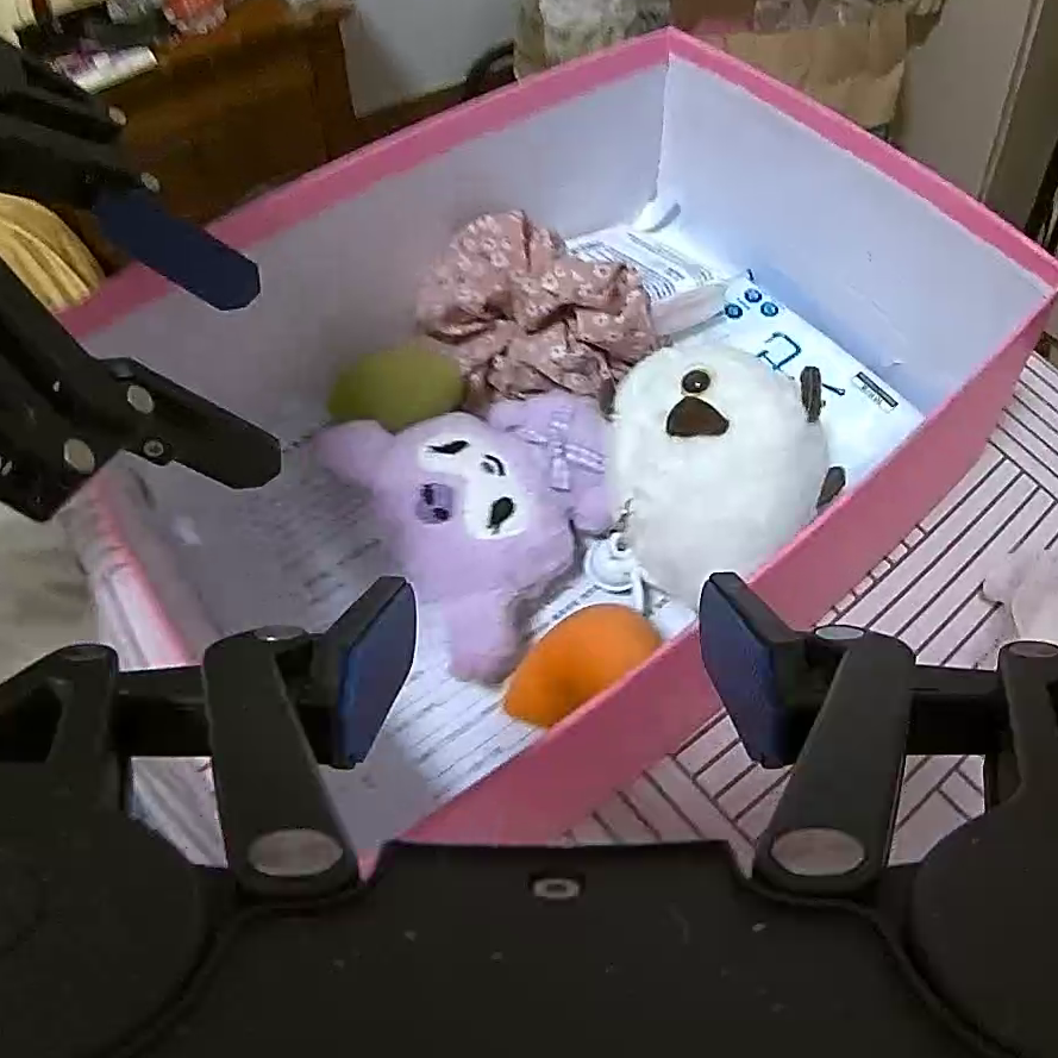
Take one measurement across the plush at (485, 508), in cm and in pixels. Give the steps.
Physical size ≈ 6.0 cm
Edges: (397, 563), (546, 470)
Apparent size = √((546 - 397)² + (563 - 470)²) = 176 px
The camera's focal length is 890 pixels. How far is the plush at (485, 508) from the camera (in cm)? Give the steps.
Depth = focal length × physical size / apparent size = 890 × 6.0 / 176 = 30.3 cm
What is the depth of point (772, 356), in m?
0.360
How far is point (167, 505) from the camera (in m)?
0.317
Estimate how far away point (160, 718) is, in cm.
8.8
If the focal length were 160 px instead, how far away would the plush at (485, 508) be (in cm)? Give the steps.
Depth = focal length × physical size / apparent size = 160 × 6.0 / 176 = 5.5 cm
